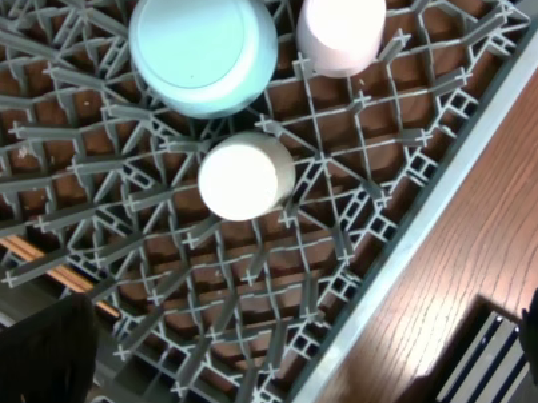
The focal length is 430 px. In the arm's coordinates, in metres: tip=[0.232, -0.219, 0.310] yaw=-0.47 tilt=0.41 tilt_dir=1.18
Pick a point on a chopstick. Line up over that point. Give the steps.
Chopstick: pixel (23, 250)
Going straight down, the gripper lands at: (316, 199)
Offset right in the image: about -0.281 m
Offset up in the image: about -0.052 m
Image right, in the arm's axes = (cos(yaw), sin(yaw)) = (cos(-0.47), sin(-0.47)) = (0.892, -0.453)
Image up, in the arm's axes = (-sin(yaw), cos(yaw)) = (0.453, 0.892)
Move = offset right * image right + offset up * image up = -0.281 * (0.892, -0.453) + (-0.052) * (0.453, 0.892) = (-0.274, 0.081) m
New position = tip + move = (0.232, -0.219) + (-0.274, 0.081) = (-0.042, -0.138) m
Length of the move = sqrt((-0.274)^2 + 0.081^2) = 0.286 m
Lined up to begin with (within 0.02 m)? 0.286 >= 0.02, so no
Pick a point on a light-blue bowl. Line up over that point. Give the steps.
Light-blue bowl: pixel (202, 26)
Going straight down, the gripper lands at: (316, 199)
Offset right in the image: about -0.084 m
Offset up in the image: about 0.135 m
Image right, in the arm's axes = (cos(yaw), sin(yaw)) = (cos(-0.47), sin(-0.47)) = (0.892, -0.453)
Image up, in the arm's axes = (-sin(yaw), cos(yaw)) = (0.453, 0.892)
Move = offset right * image right + offset up * image up = -0.084 * (0.892, -0.453) + 0.135 * (0.453, 0.892) = (-0.014, 0.158) m
New position = tip + move = (0.232, -0.219) + (-0.014, 0.158) = (0.218, -0.061) m
Length of the move = sqrt((-0.014)^2 + 0.158^2) = 0.159 m
Lined up to begin with (within 0.02 m)? 0.159 >= 0.02, so no
